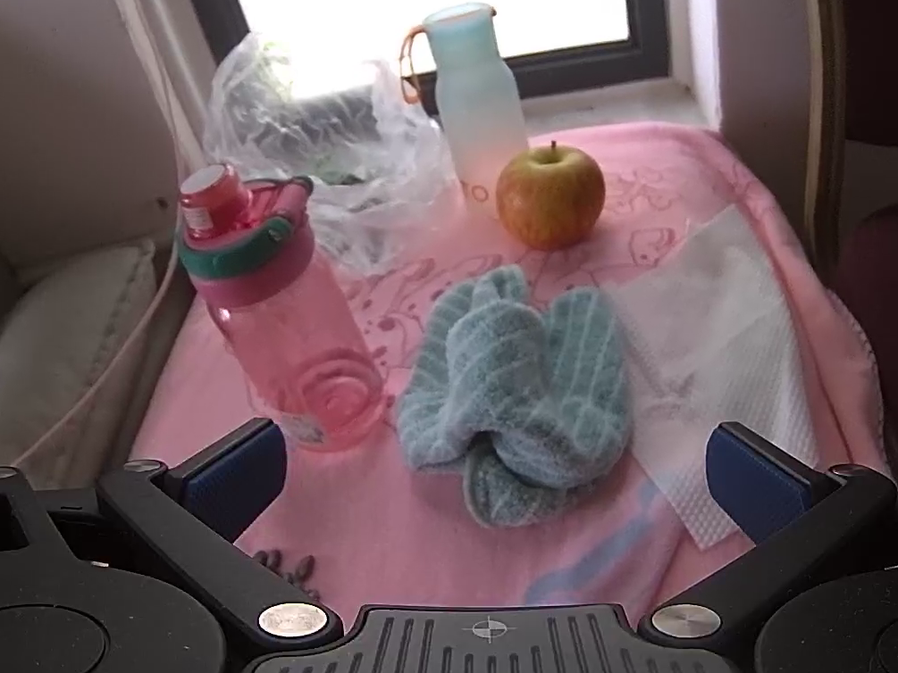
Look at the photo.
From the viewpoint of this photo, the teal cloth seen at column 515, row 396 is 12.7 in away.
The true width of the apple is 3.1 in.
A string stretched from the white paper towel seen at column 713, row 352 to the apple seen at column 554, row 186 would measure 6.5 in.
